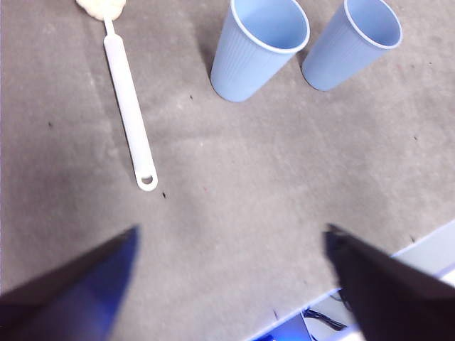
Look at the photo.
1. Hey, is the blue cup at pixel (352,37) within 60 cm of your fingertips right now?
Yes.
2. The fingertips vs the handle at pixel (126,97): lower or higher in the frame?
Lower.
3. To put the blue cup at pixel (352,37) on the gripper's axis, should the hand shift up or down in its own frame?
Up.
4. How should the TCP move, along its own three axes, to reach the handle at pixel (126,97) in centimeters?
Left by 10.5 cm, then up by 2.8 cm, then forward by 21.1 cm.
